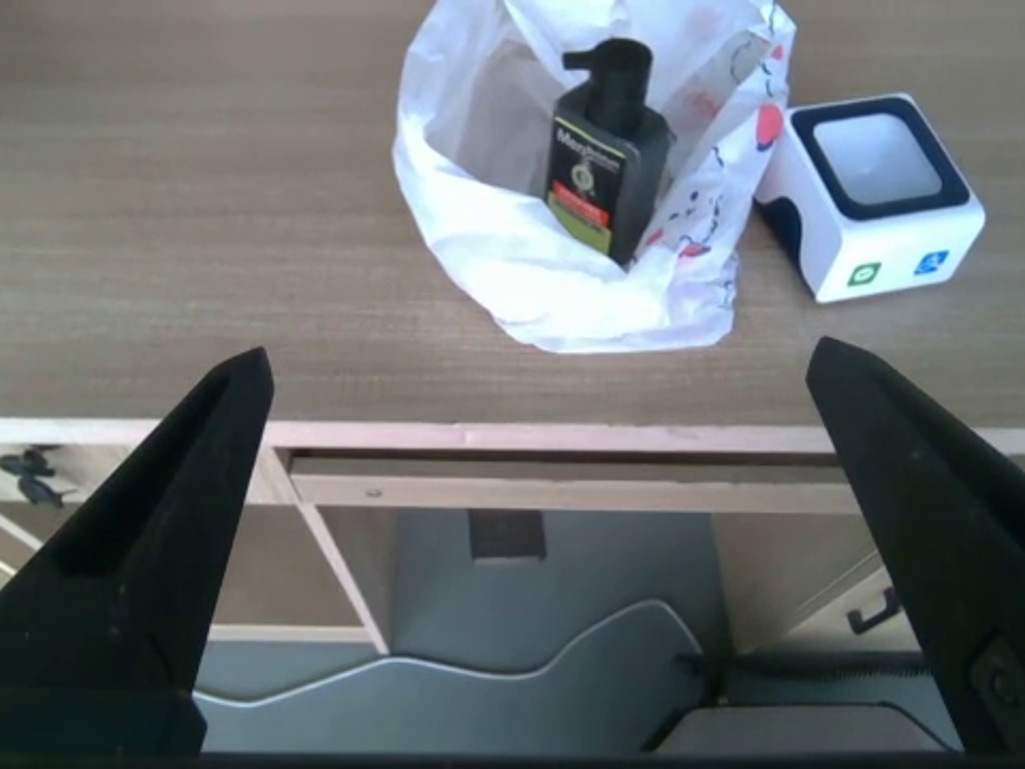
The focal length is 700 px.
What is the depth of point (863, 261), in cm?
40.3
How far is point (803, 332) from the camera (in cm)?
41.8
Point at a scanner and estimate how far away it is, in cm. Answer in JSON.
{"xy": [874, 193], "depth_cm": 40.0}
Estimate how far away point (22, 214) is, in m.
0.468
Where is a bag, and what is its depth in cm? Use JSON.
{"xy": [537, 236], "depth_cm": 36.0}
